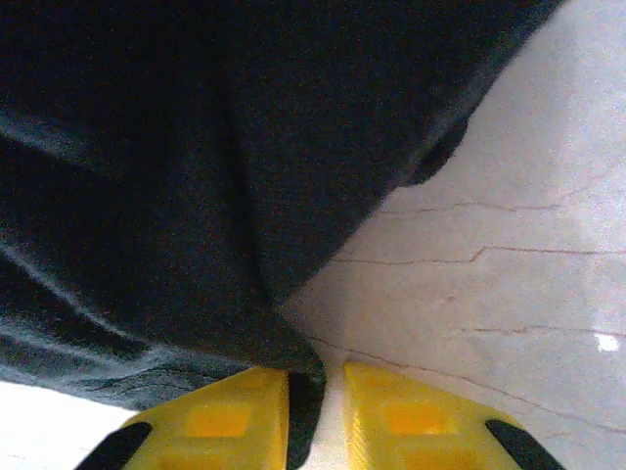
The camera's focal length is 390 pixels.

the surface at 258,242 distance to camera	3.0 inches.
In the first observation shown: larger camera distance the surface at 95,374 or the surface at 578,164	The surface at 95,374.
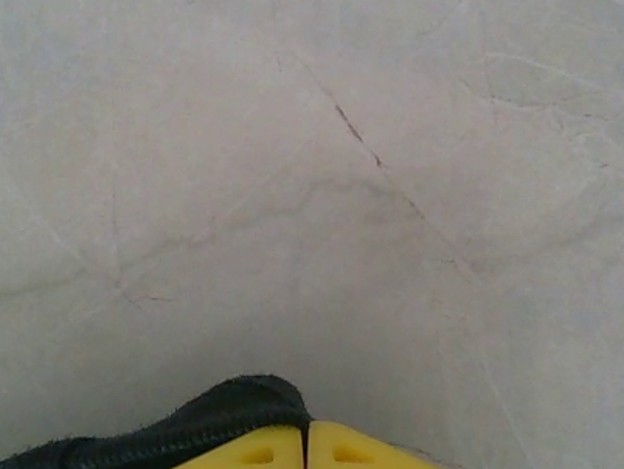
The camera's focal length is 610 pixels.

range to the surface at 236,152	5.6 inches.
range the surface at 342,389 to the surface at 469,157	2.4 inches.
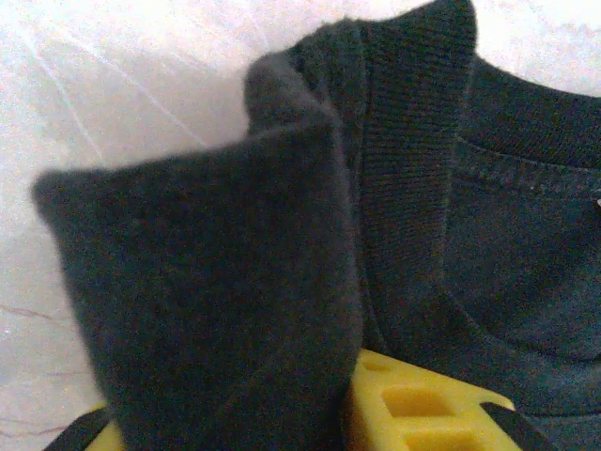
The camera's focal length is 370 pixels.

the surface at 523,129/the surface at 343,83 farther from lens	The surface at 523,129.
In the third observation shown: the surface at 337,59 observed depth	2.7 inches.
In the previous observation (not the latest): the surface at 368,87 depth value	5.4 inches.
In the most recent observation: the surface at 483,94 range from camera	3.7 inches.
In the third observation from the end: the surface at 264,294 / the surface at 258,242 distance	0.5 inches.
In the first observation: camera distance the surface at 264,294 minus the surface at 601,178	0.8 inches.
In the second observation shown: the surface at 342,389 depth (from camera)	5.6 inches.
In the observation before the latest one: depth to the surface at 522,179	5.2 inches.
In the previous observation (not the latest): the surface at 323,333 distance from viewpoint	5.6 inches.
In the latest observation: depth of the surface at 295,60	2.8 inches.
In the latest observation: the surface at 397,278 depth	3.6 inches.
